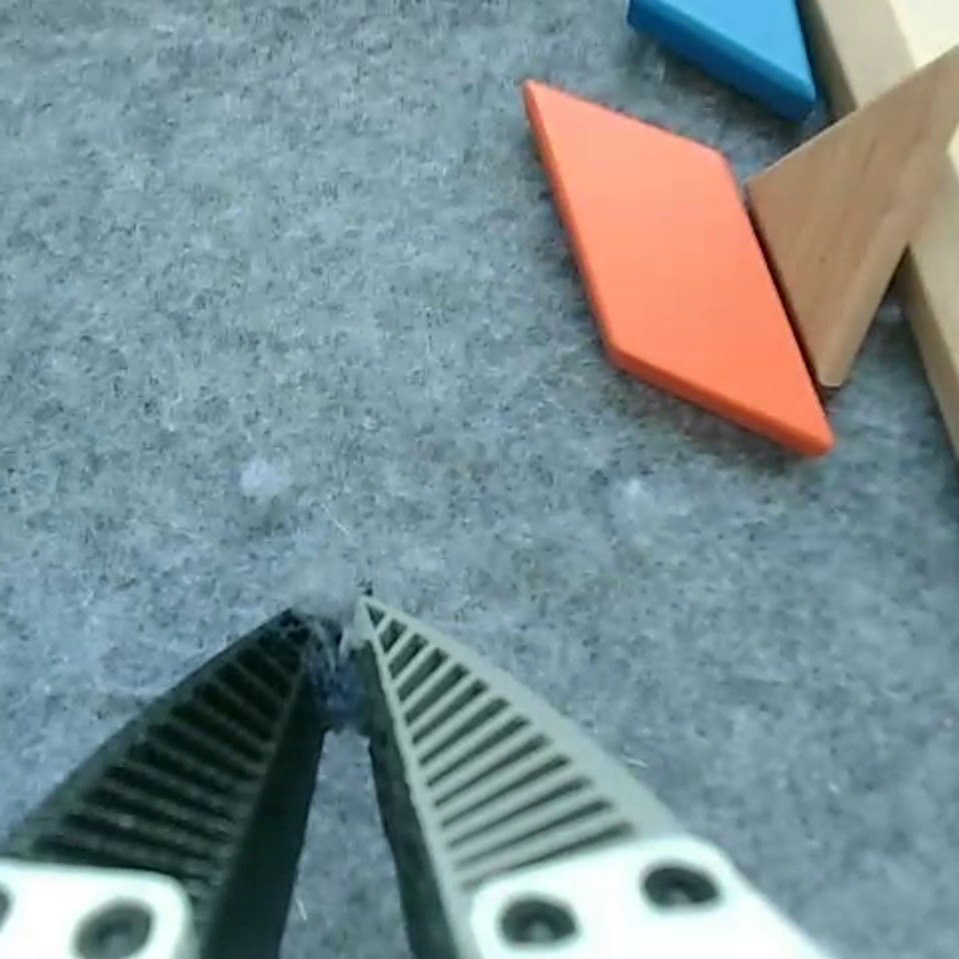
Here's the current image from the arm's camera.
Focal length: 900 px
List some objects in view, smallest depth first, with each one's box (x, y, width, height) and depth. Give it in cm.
- orange parallelogram block: [523, 82, 310, 374]; 13.9 cm
- blue block: [627, 0, 190, 120]; 14.3 cm

